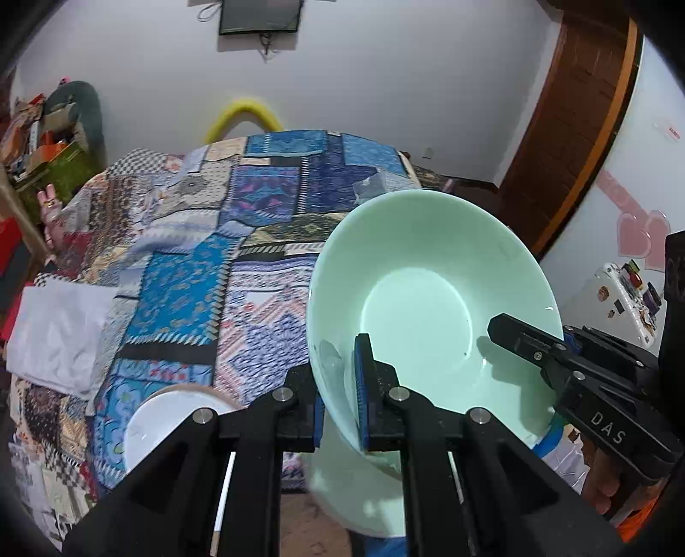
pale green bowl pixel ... (428, 300)
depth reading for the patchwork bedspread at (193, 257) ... 16.0 inches
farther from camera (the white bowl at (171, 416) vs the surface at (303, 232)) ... the surface at (303, 232)
